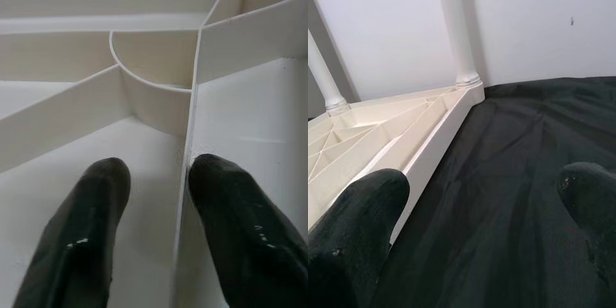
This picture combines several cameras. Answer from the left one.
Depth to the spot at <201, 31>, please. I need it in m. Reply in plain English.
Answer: The spot at <201, 31> lies at roughly 0.121 metres from the camera.
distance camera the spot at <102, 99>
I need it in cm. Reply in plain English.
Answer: The distance between the lens and the spot at <102, 99> is 13.5 centimetres.
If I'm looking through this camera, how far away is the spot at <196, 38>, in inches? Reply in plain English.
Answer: From the viewpoint of this photo, the spot at <196, 38> is 4.9 inches away.
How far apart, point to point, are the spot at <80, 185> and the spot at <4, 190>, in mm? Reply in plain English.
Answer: The direct distance between the spot at <80, 185> and the spot at <4, 190> works out to 103 millimetres.
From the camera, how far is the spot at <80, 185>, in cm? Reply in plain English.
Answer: Along the camera's viewing axis, the spot at <80, 185> is 7.2 centimetres out.
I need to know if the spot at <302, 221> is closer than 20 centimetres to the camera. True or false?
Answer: True
